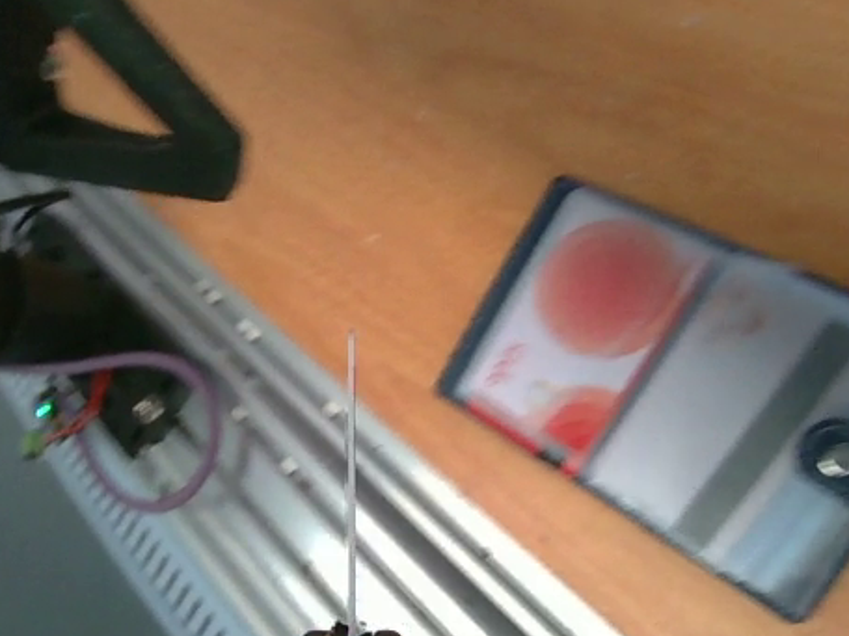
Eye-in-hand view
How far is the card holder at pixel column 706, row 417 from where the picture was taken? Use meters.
Depth: 0.25 meters.

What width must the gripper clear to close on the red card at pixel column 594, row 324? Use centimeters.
Around 6 centimeters, I'd say.

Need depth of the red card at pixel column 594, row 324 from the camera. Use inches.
Roughly 11 inches.

